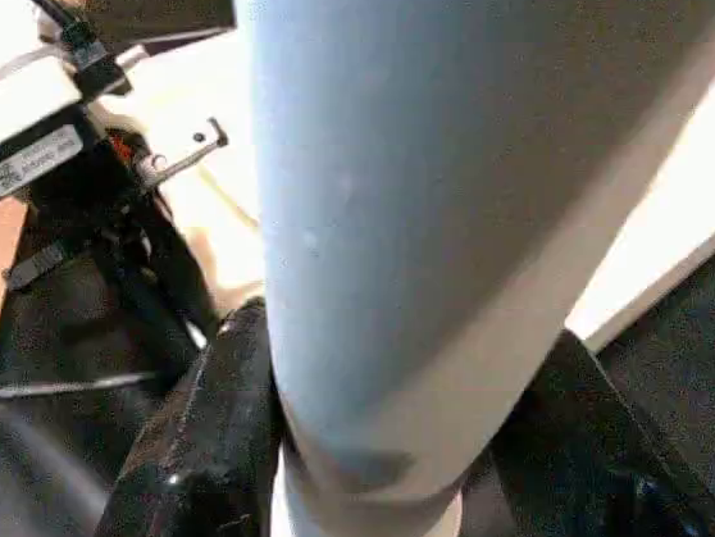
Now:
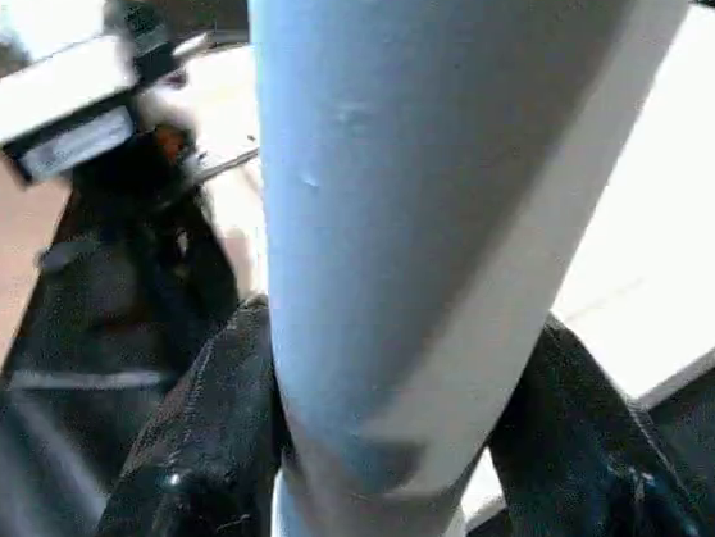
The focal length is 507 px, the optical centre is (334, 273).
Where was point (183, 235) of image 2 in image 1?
[146, 237]
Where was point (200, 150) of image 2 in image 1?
[153, 153]
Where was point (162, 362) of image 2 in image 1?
[140, 364]
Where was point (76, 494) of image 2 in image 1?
[66, 493]
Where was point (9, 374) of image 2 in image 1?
out of view
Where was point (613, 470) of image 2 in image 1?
on the gripper
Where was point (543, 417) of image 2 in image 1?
on the gripper
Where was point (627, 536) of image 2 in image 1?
on the gripper
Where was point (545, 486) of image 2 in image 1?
on the gripper
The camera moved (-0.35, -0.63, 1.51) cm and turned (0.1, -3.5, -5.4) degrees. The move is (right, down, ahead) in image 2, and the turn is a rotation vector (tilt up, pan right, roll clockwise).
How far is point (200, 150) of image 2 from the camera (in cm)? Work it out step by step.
Same point in image 1: (153, 153)
Lens distortion: small
With the camera's turn undone = (153, 153) rotated by (-0.1, 3.5, 5.4) degrees = (199, 141)
Parallax in y = 141 - 150 = -9 px, too small to triangulate
Depth ≈ 22.7 cm
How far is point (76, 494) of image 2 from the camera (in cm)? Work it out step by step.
Same point in image 1: (66, 493)
Lens distortion: small
With the camera's turn undone = (66, 493) rotated by (-0.1, 3.5, 5.4) degrees = (86, 463)
Parallax in y = 463 - 494 = -31 px
Pixels from centre = 463 - 273 = 190 px
Depth = (focal length · move down - pixels from centre · move ahead) / parallax = (507 · (-0.63) - 190 · 1.51) / (-31) = (-319.41 - 286.9) / (-31) = -606.31 / (-31) = 19.6 cm
